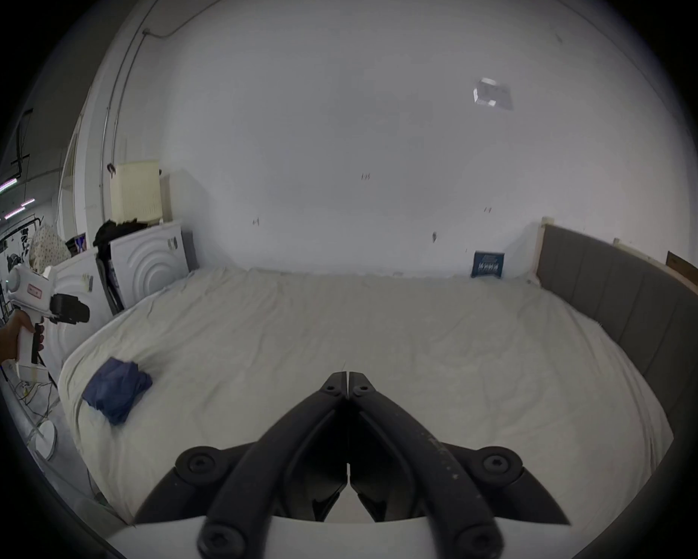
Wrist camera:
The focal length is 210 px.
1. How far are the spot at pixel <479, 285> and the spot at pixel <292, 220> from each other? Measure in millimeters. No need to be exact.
approx. 976 mm
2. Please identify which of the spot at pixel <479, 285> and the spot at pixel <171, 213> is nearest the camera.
the spot at pixel <479, 285>
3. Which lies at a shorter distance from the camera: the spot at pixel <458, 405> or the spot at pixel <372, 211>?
the spot at pixel <458, 405>
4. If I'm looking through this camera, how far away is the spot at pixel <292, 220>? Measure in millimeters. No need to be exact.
approx. 1090 mm
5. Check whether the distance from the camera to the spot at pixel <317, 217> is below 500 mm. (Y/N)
N
